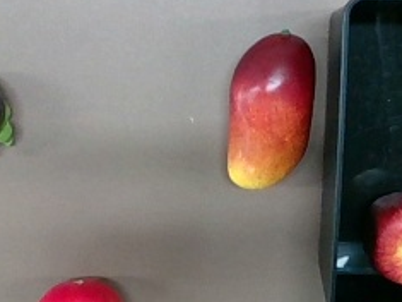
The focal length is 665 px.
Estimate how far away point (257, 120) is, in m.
0.487
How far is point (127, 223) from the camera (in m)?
0.557
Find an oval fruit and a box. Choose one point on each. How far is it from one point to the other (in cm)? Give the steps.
Oval fruit: at (271, 110), depth ≈ 48.3 cm
Box: at (330, 163), depth ≈ 49.1 cm
Difference across the image ≈ 6.0 cm
Depth difference = 49.1 - 48.3 = 0.8 cm
Straight-line distance = √(difference across the image² + depth difference²) = √(6.0² + 0.8²) = 6.1 cm
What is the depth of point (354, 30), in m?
0.524
